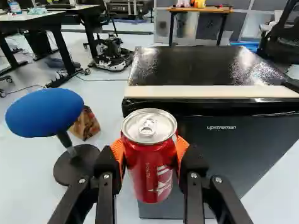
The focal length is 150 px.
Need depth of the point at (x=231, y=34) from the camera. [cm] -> roughly 270 cm
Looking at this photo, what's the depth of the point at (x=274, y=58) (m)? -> roughly 1.66 m
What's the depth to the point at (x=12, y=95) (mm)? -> roughly 1866 mm
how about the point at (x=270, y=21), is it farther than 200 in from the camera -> nope
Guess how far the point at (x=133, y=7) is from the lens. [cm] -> roughly 503 cm
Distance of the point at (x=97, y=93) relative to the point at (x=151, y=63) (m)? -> roughly 1.48 m
